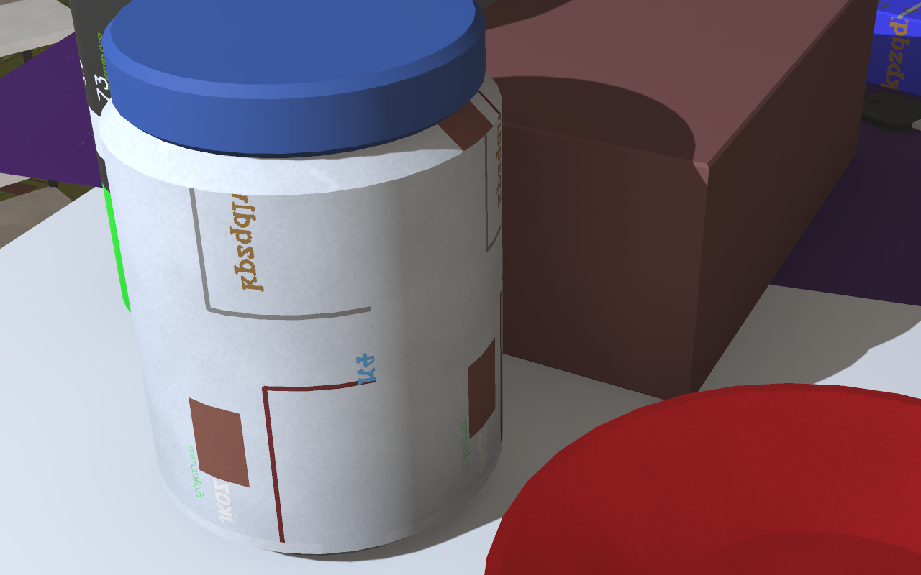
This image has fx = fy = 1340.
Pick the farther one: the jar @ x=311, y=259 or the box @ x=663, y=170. The box.
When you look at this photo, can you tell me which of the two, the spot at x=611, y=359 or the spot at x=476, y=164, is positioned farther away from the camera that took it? The spot at x=611, y=359.
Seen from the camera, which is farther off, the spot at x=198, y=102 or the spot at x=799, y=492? The spot at x=799, y=492.
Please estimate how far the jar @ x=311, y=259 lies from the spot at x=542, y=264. 10.5 cm.
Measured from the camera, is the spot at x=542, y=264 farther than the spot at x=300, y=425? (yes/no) Yes.
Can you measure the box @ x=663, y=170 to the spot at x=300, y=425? 10.8 cm.
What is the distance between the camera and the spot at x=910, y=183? 45.6 cm.
